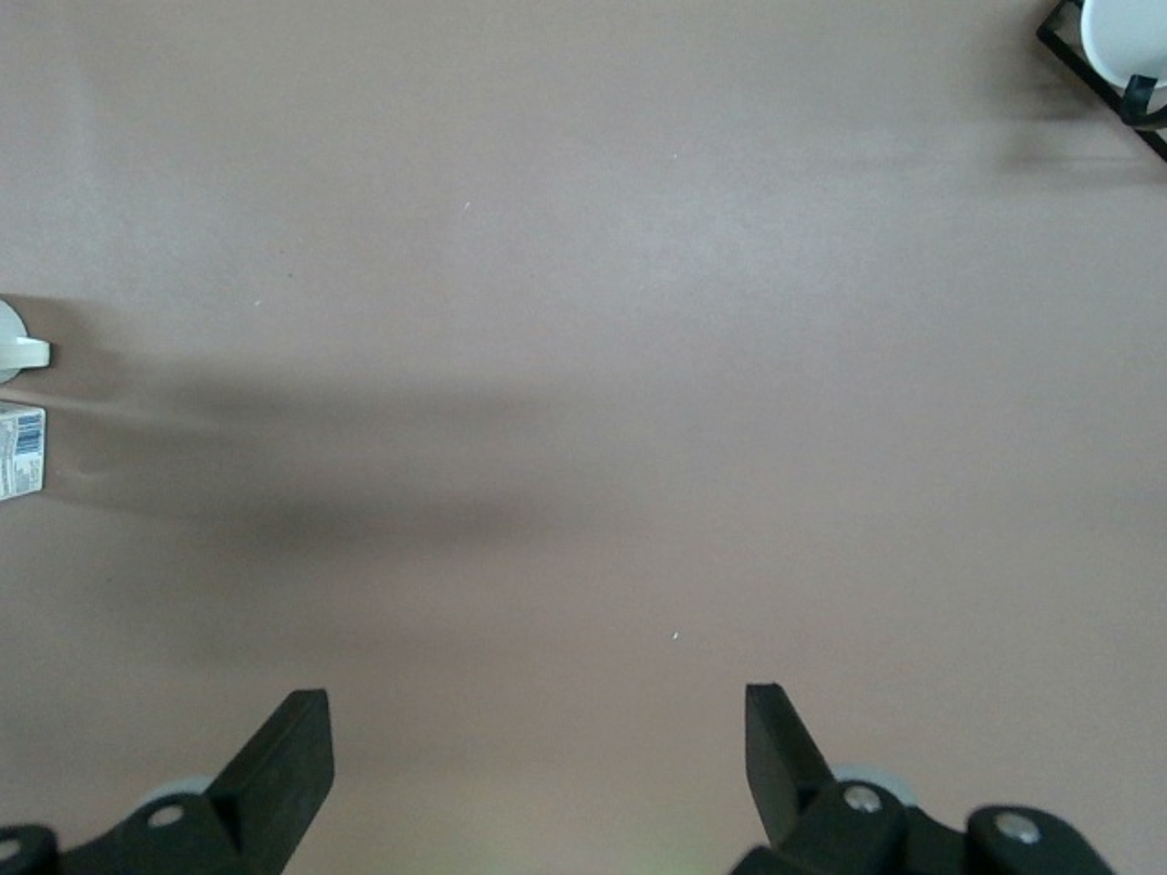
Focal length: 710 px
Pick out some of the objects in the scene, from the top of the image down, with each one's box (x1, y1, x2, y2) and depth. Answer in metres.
black metal rack: [1038, 0, 1167, 160]; 0.506 m
white mug: [0, 301, 49, 383]; 0.549 m
white box: [0, 403, 46, 501]; 0.565 m

